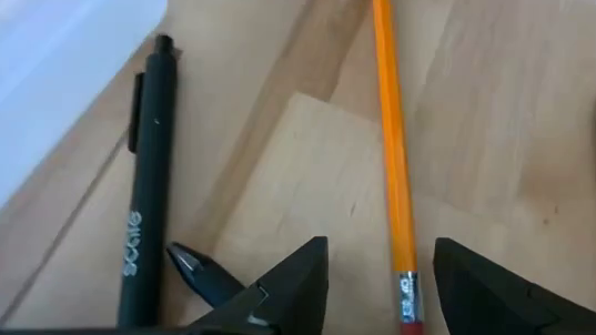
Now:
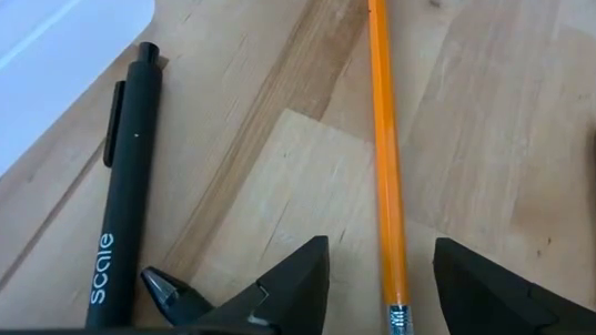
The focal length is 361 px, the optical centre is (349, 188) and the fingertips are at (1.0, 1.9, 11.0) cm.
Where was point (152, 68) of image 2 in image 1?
[168, 59]
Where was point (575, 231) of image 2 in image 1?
[582, 199]
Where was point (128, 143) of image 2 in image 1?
[149, 130]
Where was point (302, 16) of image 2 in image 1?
[308, 1]
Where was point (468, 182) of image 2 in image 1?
[474, 155]
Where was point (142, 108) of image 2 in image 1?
[160, 97]
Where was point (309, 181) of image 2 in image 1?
[319, 161]
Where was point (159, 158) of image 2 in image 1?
[178, 143]
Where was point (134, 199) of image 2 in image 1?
[158, 181]
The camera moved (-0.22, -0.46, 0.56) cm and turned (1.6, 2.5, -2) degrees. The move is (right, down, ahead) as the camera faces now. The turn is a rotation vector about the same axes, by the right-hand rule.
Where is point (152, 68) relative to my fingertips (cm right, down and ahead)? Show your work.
In image 1: (168, 59)
Lens distortion: small
Without the rotation = (168, 59) rotated by (-1.6, -2.5, 2) degrees = (154, 61)
Disparity in y = 61 - 68 = -7 px, too small to triangulate
Depth by eye ≈ 11.8 cm
Right of the camera = (x - centre x) × depth / focal length = (152 - 349) × 11.8 / 361 = -6.4 cm
Down from the camera = (y - centre y) × depth / focal length = (68 - 188) × 11.8 / 361 = -3.9 cm
From the fingertips = (right, down, depth) - fingertips = (-6.4, -3.9, 11.8) - (1.0, 1.9, 11.0) = (-7.4, -5.8, 0.8) cm
Would the fingertips close on that exact spot? no
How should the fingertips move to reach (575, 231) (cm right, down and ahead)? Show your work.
In image 1: (582, 199)
Lens distortion: small
Without the rotation = (582, 199) rotated by (-1.6, -2.5, 2) degrees = (560, 216)
Disparity in x = 560 - 575 = -15 px
Pixels from centre = 560 - 349 = 211 px
Depth = (focal length × move right - pixels from centre × move ahead) / disparity = (361 × (-0.22) - 211 × 0.56) / (-15) = (-79.42 - 118.16) / (-15) = -197.58 / (-15) = 13.2 cm
Right of the camera = (x - centre x) × depth / focal length = (575 - 349) × 13.2 / 361 = 8.3 cm
Down from the camera = (y - centre y) × depth / focal length = (231 - 188) × 13.2 / 361 = 1.6 cm
From the fingertips = (right, down, depth) - fingertips = (8.3, 1.6, 13.2) - (1.0, 1.9, 11.0) = (7.3, -0.3, 2.2) cm
Would the fingertips close on that exact spot? no
